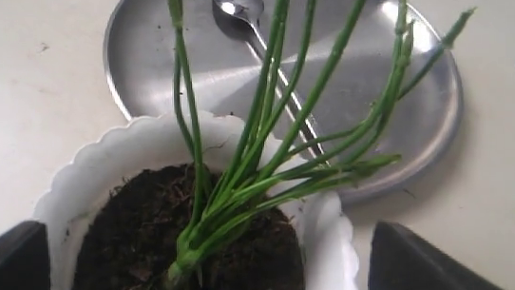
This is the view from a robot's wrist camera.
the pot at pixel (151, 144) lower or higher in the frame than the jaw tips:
higher
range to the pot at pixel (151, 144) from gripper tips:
95 mm
